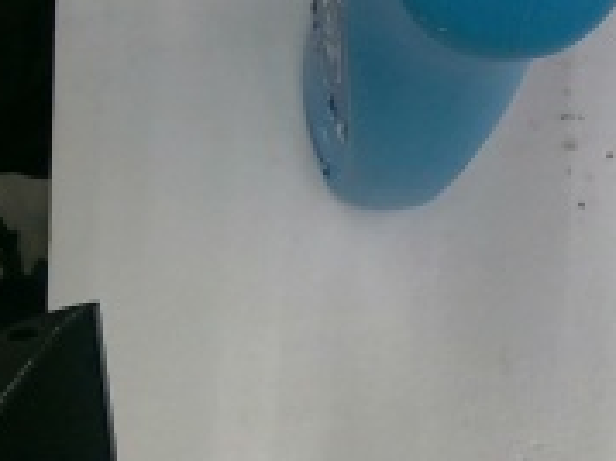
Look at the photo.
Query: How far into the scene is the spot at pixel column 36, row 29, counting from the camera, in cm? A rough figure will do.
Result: 39 cm
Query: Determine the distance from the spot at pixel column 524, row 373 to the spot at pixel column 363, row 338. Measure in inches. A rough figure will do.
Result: 2 in
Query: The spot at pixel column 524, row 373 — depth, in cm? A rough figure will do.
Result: 26 cm
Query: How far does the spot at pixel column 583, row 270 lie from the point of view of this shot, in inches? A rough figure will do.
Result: 10 in
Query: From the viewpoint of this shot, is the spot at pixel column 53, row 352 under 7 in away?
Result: yes
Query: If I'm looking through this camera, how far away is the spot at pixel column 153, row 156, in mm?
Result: 266 mm
